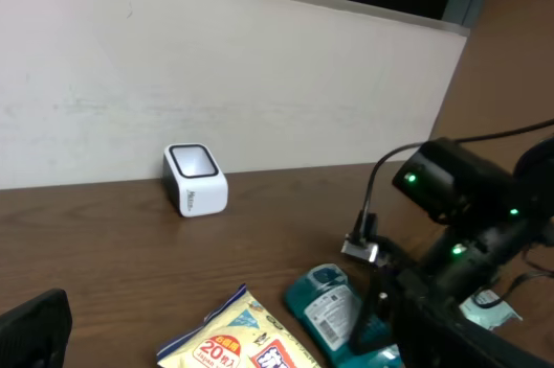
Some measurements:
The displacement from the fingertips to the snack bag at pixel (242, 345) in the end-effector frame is 0.011 meters to the right, 0.180 meters down and 0.134 meters forward.
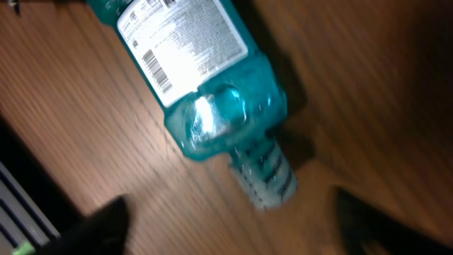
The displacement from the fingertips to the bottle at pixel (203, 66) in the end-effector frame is 0.011 meters to the left, 0.051 meters up and 0.045 meters forward.
